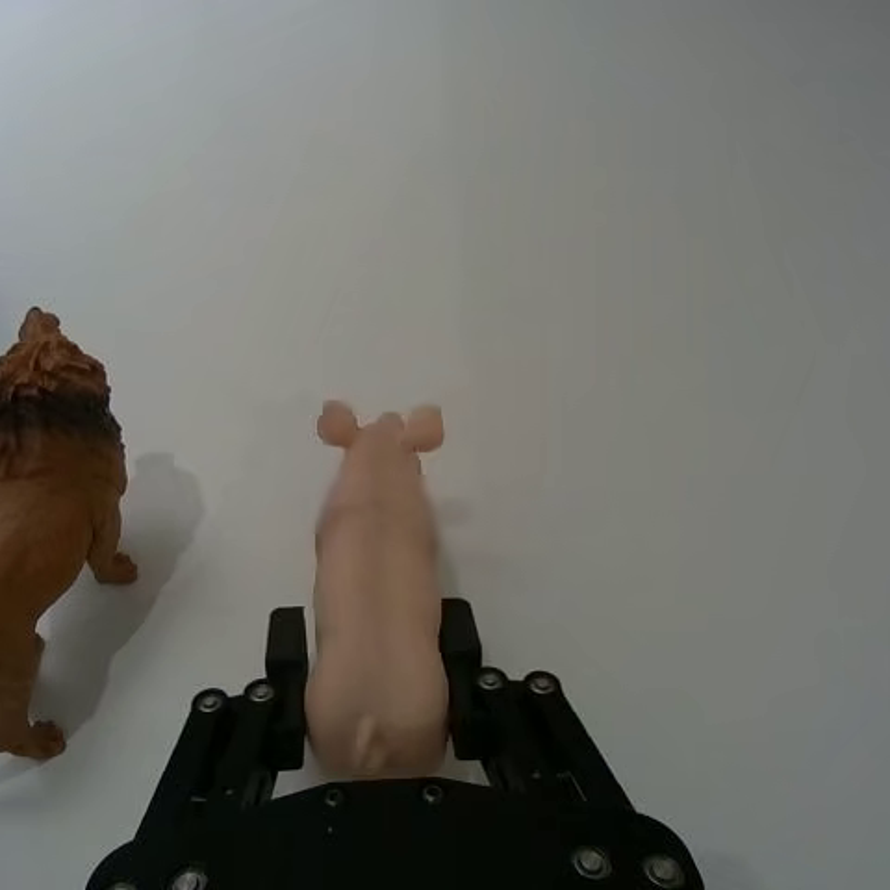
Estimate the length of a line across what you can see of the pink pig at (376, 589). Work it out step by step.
True size ≈ 2.8 cm
Edge pixels: (314, 589), (440, 589)
Size in pixels = 440 - 314 = 126 px
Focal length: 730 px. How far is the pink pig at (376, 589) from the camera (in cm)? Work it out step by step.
Depth = focal length × true size / size in pixels = 730 × 2.8 / 126 = 16.2 cm
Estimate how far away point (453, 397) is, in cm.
23.9
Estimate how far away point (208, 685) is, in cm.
18.9
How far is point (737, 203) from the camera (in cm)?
28.8
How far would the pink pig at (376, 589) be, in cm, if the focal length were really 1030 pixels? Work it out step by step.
Depth = focal length × true size / size in pixels = 1030 × 2.8 / 126 = 22.9 cm
